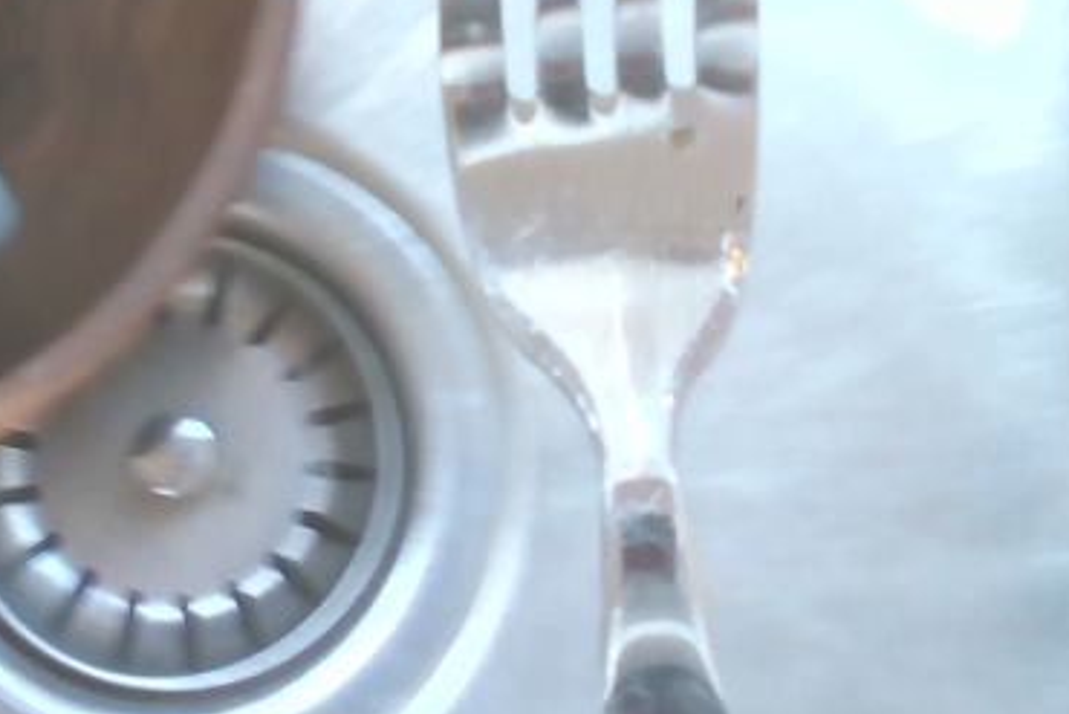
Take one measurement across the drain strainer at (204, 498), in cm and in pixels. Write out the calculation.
Physical size ≈ 7.1 cm
Edge pixels: (29, 649), (376, 353)
Size in pixels = √((376 - 29)² + (649 - 353)²) = 456 px
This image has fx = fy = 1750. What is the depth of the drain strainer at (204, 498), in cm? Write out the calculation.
Distance from the camera = focal length × physical size / size in pixels = 1750 × 7.1 / 456 = 27.2 cm
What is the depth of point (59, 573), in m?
0.27
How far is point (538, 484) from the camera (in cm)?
27.7
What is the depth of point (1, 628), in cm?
27.3
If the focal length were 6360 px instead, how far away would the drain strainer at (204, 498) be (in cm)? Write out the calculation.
Distance from the camera = focal length × physical size / size in pixels = 6360 × 7.1 / 456 = 99.0 cm
